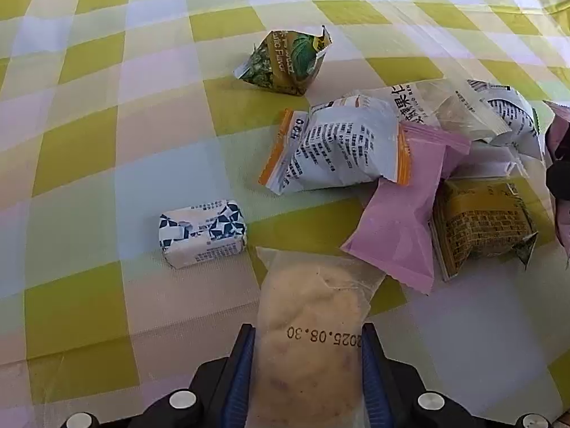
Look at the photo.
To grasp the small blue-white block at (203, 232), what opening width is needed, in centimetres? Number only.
2.3
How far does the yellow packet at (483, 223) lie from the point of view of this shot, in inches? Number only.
5.4
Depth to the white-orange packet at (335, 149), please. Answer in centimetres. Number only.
13.9
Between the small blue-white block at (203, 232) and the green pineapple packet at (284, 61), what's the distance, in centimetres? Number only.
10.9
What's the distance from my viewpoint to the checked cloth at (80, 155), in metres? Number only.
0.163
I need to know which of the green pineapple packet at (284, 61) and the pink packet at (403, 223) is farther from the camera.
green pineapple packet
